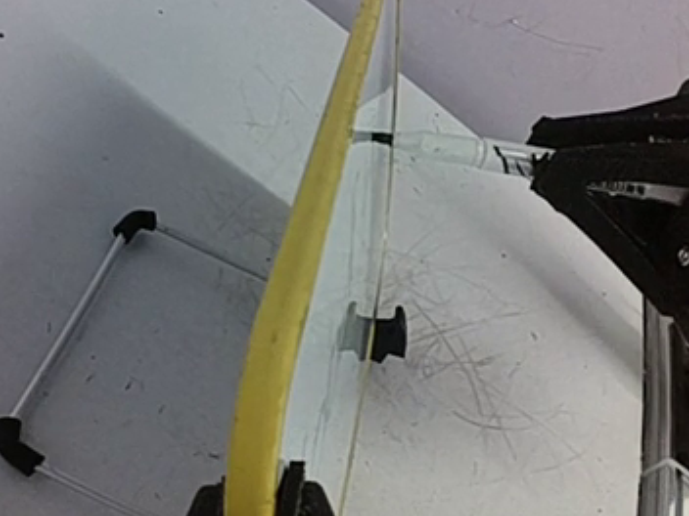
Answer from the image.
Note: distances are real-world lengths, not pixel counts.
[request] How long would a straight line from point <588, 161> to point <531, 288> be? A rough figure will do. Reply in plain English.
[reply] Roughly 0.35 m.
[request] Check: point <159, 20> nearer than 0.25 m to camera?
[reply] no
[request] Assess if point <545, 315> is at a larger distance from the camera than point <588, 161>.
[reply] yes
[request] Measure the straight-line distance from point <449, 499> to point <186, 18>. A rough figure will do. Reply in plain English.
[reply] roughly 0.41 m
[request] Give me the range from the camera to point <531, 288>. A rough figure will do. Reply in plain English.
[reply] Maybe 0.54 m.
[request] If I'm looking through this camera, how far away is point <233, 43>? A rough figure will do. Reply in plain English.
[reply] About 0.52 m from the camera.
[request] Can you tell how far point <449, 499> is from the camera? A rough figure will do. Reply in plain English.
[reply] 0.35 m.
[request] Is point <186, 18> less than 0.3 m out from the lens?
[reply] no
